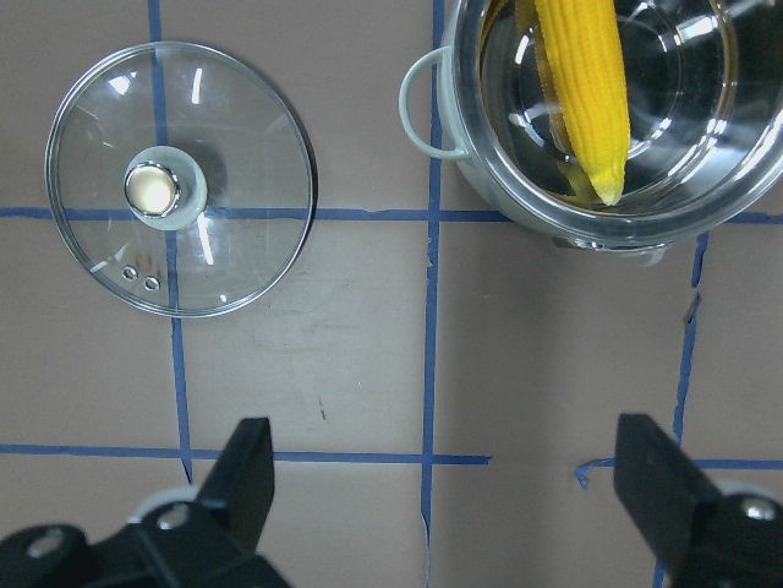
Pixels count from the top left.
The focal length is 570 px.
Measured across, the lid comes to 9.4 inches.
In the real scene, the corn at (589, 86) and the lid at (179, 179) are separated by 12.6 inches, point to point.
